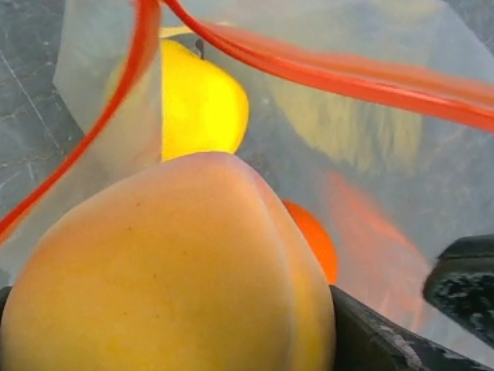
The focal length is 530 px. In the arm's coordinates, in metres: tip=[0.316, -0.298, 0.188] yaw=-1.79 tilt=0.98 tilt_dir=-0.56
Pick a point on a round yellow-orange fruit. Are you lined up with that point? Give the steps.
Round yellow-orange fruit: at (169, 332)
Going straight down, the gripper lands at: (169, 298)
Offset right in the picture: about -0.021 m
Offset up in the picture: about -0.002 m
Picture right, in the arm's axes = (cos(yaw), sin(yaw)) = (cos(-1.79), sin(-1.79)) = (-0.217, -0.976)
Picture up, in the arm's axes = (-sin(yaw), cos(yaw)) = (0.976, -0.217)
Move = offset right * picture right + offset up * picture up = -0.021 * (-0.217, -0.976) + (-0.002) * (0.976, -0.217) = (0.003, 0.021) m
New position = tip + move = (0.316, -0.298) + (0.003, 0.021) = (0.319, -0.277) m
Length of the move = sqrt(0.003^2 + 0.021^2) = 0.021 m
Lined up (within 0.02 m)? 0.021 >= 0.02, so no
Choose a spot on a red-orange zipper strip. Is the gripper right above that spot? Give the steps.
Red-orange zipper strip: at (55, 183)
Going straight down, the gripper lands at: (169, 298)
Offset right in the picture: about 0.007 m, after correcting for the viewing angle (in raw pixels, the point is left of the landing spot)
Offset up in the picture: about 0.050 m
Picture right, in the arm's axes = (cos(yaw), sin(yaw)) = (cos(-1.79), sin(-1.79)) = (-0.217, -0.976)
Picture up, in the arm's axes = (-sin(yaw), cos(yaw)) = (0.976, -0.217)
Move = offset right * picture right + offset up * picture up = 0.007 * (-0.217, -0.976) + 0.050 * (0.976, -0.217) = (0.047, -0.018) m
New position = tip + move = (0.316, -0.298) + (0.047, -0.018) = (0.363, -0.316) m
Length of the move = sqrt(0.047^2 + (-0.018)^2) = 0.050 m
Lined up (within 0.02 m)? 0.050 >= 0.02, so no
